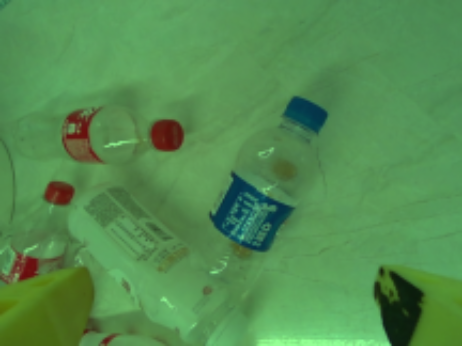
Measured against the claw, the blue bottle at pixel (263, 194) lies right.
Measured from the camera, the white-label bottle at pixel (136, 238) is 25.2 centimeters away.
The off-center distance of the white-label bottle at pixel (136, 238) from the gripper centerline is 8.3 centimeters left.
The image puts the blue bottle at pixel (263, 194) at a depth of 20.0 centimeters.
